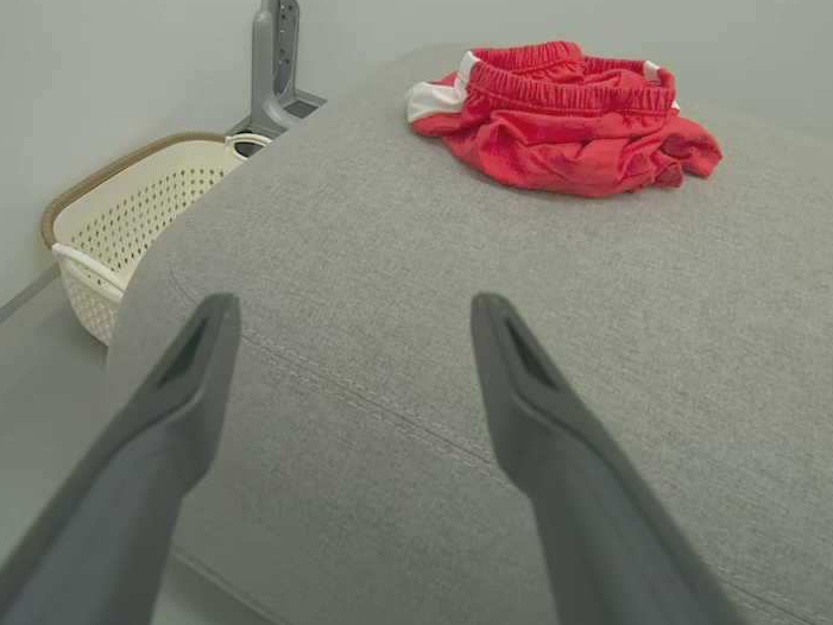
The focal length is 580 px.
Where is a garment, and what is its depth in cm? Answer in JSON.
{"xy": [561, 121], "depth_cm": 35.8}
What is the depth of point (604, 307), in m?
0.302
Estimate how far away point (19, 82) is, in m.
0.537
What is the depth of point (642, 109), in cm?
37.1
